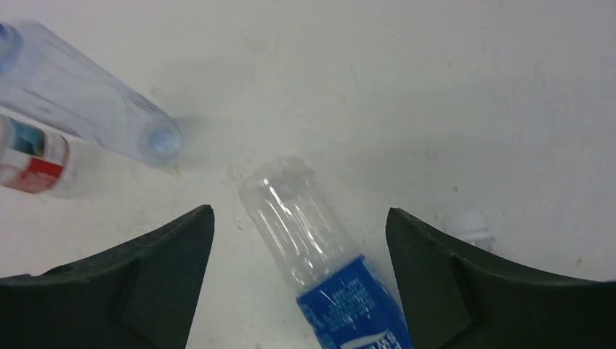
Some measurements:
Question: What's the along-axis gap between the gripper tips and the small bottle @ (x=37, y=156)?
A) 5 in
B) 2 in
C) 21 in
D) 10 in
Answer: A) 5 in

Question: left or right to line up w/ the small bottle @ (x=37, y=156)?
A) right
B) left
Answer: B) left

